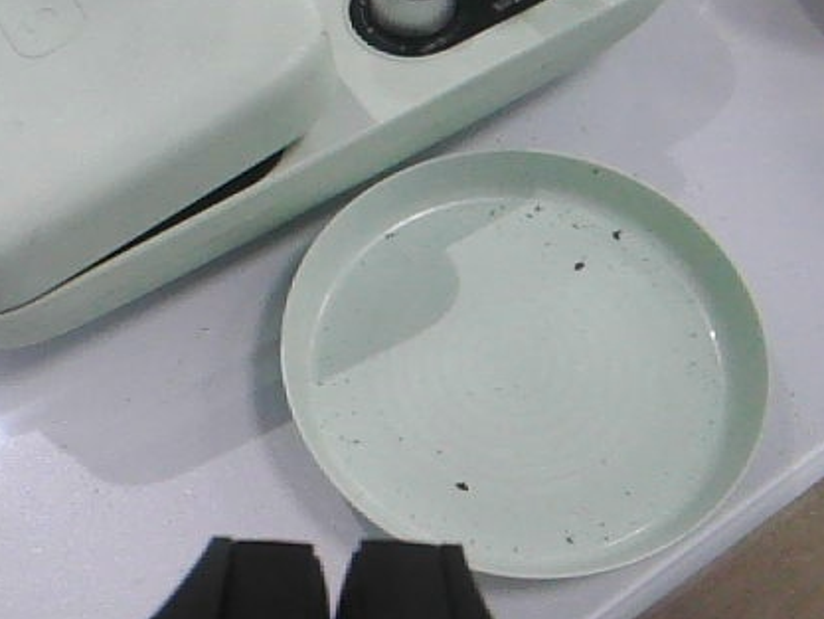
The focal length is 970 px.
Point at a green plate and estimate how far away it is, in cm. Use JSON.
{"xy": [526, 351], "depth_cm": 38.7}
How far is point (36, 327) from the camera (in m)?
0.349
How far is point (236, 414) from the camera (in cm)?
38.3
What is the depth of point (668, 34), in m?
0.467
